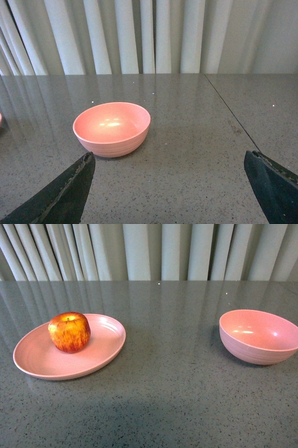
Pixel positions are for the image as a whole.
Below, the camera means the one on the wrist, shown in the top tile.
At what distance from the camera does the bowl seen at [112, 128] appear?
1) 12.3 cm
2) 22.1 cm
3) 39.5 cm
3) 39.5 cm

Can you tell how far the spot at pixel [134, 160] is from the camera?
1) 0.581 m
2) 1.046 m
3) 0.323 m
3) 0.323 m

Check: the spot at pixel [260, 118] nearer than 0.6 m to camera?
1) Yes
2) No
1) Yes

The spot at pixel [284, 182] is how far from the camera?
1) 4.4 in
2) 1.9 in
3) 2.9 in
3) 2.9 in

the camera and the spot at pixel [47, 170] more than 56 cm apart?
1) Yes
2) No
2) No

